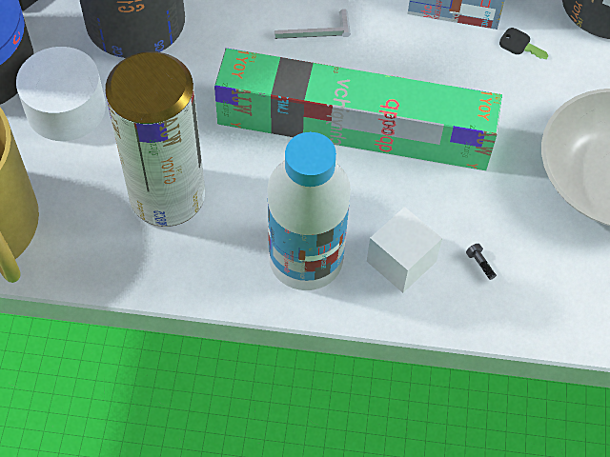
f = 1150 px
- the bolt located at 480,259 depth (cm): 78
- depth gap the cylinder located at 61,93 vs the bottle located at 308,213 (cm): 12
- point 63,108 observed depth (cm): 80
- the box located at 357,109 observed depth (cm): 79
